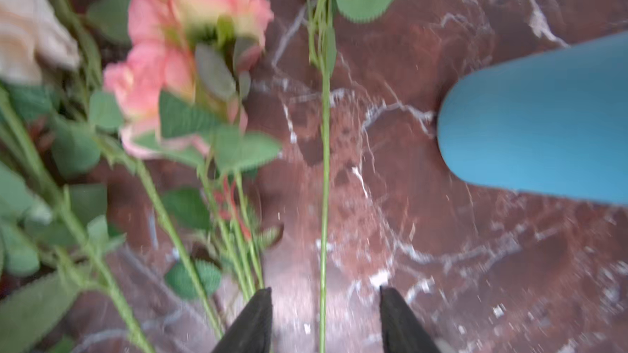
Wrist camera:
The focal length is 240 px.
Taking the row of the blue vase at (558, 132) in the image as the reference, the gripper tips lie below it.
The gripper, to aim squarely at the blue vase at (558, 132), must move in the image up.
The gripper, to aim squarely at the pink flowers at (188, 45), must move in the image up.
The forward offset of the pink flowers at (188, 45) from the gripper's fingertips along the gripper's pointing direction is 3 inches.
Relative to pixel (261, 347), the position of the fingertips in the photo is higher.
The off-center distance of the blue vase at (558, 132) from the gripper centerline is 5 inches right.
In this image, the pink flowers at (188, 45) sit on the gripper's left.
